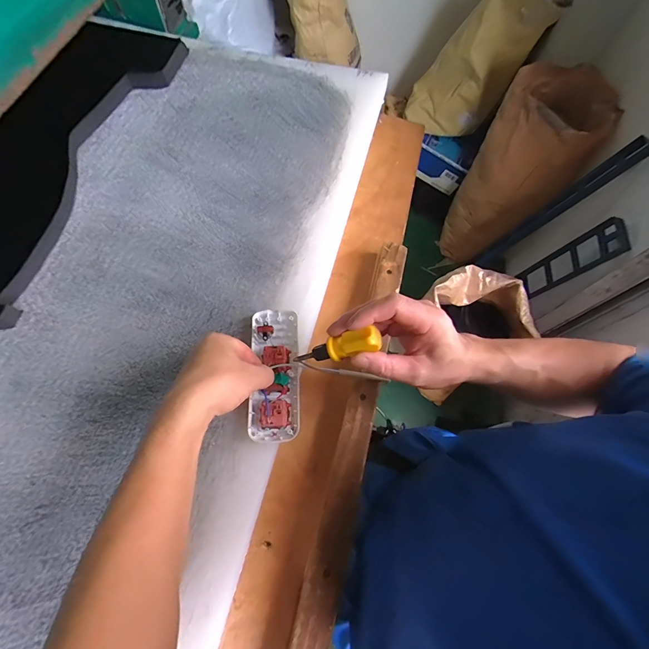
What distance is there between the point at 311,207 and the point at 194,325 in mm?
247

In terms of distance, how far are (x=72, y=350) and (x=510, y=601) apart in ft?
1.65

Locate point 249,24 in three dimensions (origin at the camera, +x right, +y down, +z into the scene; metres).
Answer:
(-0.285, -1.141, 1.273)

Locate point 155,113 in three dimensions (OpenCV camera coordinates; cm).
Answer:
(-29.6, -36.8, 58.5)

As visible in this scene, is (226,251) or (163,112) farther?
(163,112)

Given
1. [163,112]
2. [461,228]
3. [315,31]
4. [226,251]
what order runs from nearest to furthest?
[226,251], [163,112], [315,31], [461,228]

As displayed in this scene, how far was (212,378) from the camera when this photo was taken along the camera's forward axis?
0.29 meters

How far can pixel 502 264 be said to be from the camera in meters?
1.66

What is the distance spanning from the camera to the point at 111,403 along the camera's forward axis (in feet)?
1.32

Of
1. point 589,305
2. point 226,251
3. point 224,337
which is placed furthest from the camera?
point 589,305

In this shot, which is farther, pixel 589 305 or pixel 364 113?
pixel 589 305

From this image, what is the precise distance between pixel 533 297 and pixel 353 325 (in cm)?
117.4

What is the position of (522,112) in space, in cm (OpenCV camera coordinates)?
(68.5, -73.1, 115.4)

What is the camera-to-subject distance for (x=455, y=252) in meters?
1.75

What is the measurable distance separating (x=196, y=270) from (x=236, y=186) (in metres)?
0.16

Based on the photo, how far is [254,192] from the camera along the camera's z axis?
530mm

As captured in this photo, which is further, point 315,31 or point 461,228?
point 461,228

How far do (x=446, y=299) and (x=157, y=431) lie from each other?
3.450 feet

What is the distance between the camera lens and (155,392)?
410mm

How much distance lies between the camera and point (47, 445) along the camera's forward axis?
385 millimetres

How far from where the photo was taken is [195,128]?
1.899 feet

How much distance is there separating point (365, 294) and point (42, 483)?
0.47 m

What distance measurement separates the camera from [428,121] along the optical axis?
1600 mm
